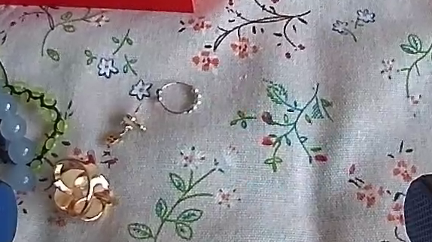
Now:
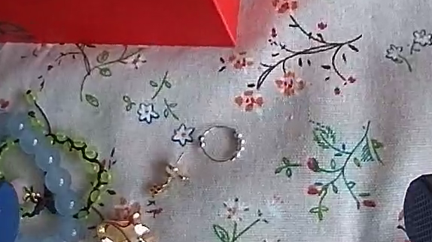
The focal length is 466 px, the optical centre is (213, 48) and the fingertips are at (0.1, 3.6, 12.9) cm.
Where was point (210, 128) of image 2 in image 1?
[168, 83]
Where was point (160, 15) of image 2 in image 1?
out of view
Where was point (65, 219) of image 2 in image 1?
[17, 167]
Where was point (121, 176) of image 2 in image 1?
[77, 127]
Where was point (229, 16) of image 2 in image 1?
out of view
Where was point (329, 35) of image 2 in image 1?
[281, 8]
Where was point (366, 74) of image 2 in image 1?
[315, 42]
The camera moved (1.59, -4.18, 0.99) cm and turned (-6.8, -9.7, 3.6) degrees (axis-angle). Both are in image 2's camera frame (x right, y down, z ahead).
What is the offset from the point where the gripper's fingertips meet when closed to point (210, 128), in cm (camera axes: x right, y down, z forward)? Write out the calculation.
Match in image 1: (168, 83)
Lens distortion: small
With the camera's turn undone = (168, 83) rotated by (6.8, 9.7, -3.6) degrees = (248, 28)
Disparity in y = 28 - 128 = -100 px
Pixels from centre = 28 - 48 = -20 px
Depth = (focal length × move down - pixels from centre × move ahead) / disparity = (466 × (-4.18) - (-20) × 0.99) / (-100) = (-1947.88 - (-19.8)) / (-100) = -1928.08 / (-100) = 19.3 cm
Right of the camera = (x - centre x) × depth / focal length = (210 - 213) × 19.3 / 466 = -0.1 cm
Down from the camera = (y - centre y) × depth / focal length = (128 - 48) × 19.3 / 466 = 3.3 cm
From the fingertips = (right, down, depth) - fingertips = (-0.1, 3.3, 19.3) - (0.1, 3.6, 12.9) = (-0.2, -0.3, 6.4) cm
Between the fingers? no
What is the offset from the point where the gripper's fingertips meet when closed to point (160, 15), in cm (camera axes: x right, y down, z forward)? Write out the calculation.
Match in image 1: out of view, so can't triangulate
Depth by eye ≈ 17.9 cm
Right of the camera = (x - centre x) × depth / focal length = (160 - 213) × 17.9 / 466 = -2.0 cm
Down from the camera = (y - centre y) × depth / focal length = (15 - 48) × 17.9 / 466 = -1.3 cm
From the fingertips = (right, down, depth) - fingertips = (-2.0, -1.3, 17.9) - (0.1, 3.6, 12.9) = (-2.1, -4.9, 5.0) cm
Between the fingers? no
